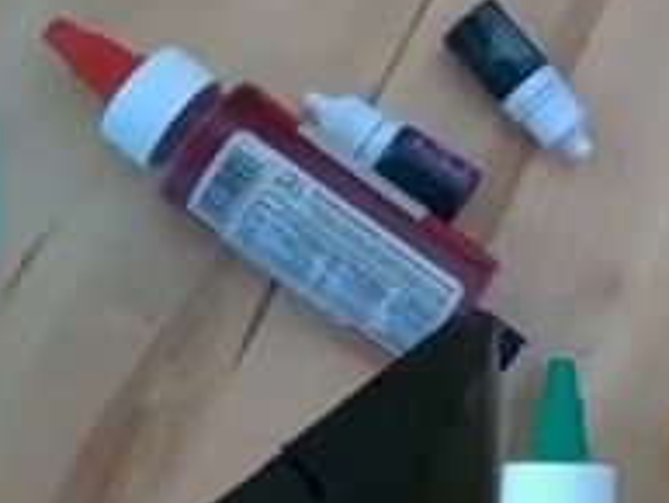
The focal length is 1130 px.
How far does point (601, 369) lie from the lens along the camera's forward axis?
0.29m

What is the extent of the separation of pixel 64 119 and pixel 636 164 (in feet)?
0.49

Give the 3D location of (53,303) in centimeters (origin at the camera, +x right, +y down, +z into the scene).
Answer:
(-6.5, 1.2, 29.3)

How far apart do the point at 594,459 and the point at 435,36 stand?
12.2 centimetres

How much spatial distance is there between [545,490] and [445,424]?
0.19 m

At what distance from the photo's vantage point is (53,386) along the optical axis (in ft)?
0.95

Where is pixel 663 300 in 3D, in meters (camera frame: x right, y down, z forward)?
(0.090, 0.014, 0.298)

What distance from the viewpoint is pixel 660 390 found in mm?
294

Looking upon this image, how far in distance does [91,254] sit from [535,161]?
0.377 feet

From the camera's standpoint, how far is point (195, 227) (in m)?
0.30

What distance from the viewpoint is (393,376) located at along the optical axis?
0.09m

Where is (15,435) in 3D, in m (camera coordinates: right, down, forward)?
(-0.071, 0.042, 0.287)

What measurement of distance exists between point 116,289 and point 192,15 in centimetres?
7.4

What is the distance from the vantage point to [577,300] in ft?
0.97

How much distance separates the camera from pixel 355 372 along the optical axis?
0.29 meters

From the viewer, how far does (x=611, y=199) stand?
0.991 ft

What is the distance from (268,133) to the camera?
0.27m

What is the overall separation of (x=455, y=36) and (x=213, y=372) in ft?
0.35
